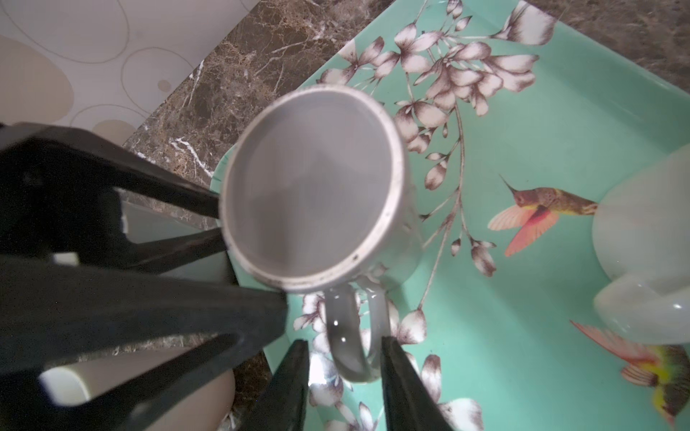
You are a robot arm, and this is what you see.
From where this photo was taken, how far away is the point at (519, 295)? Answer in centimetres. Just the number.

15.1

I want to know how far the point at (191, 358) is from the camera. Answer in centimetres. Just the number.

7.3

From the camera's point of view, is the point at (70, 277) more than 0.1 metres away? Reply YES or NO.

NO

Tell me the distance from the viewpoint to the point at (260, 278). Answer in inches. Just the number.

3.3

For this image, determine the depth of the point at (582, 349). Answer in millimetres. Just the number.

136

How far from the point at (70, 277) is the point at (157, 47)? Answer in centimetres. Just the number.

43.7

